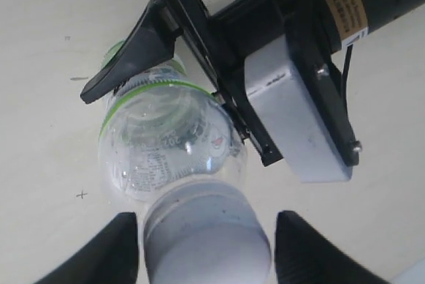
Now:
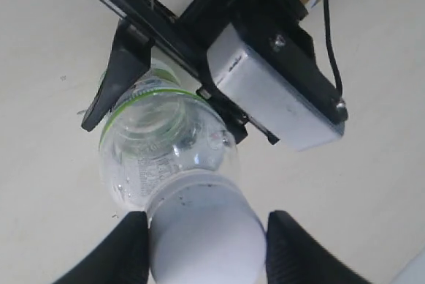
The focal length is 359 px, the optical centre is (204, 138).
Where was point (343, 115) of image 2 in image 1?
[355, 159]
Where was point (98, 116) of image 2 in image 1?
[103, 90]
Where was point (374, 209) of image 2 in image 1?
hidden
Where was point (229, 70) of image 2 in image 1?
[267, 85]
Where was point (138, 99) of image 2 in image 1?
[155, 87]
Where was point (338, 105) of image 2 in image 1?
[355, 149]
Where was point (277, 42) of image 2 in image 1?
[321, 71]
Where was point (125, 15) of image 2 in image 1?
out of view
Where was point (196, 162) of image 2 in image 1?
[208, 169]
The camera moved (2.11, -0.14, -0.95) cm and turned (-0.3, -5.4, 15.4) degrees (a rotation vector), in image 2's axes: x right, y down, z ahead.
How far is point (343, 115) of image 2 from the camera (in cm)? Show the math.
Match in image 1: (355, 159)
Lens distortion: small
Without the rotation = (355, 159) rotated by (0.3, 5.4, -15.4) degrees = (396, 111)
Disparity in x = 396 - 343 = 53 px
Pixels from centre = 396 - 204 = 192 px
Depth = (focal length * move right - pixels from centre * move ahead) / disparity = (359 * 2.11 - 192 * (-0.95)) / 53 = (757.49 - (-182.4)) / 53 = 939.89 / 53 = 17.7 cm
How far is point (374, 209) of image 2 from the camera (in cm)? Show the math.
Match in image 1: hidden, so can't triangulate
Depth by eye ~ 51.0 cm
